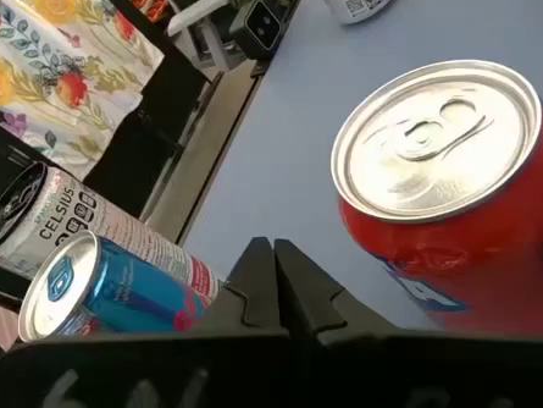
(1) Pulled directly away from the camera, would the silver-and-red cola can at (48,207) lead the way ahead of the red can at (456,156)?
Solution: yes
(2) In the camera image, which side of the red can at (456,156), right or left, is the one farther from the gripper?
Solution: right
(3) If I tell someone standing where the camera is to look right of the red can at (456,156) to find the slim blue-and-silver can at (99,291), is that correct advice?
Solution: no
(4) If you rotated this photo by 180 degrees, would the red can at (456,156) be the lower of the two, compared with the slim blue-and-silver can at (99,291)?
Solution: yes
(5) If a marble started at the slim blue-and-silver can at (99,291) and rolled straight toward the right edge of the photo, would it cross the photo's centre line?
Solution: yes
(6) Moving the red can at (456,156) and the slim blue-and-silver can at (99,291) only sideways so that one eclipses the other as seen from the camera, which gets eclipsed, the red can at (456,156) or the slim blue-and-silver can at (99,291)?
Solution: the slim blue-and-silver can
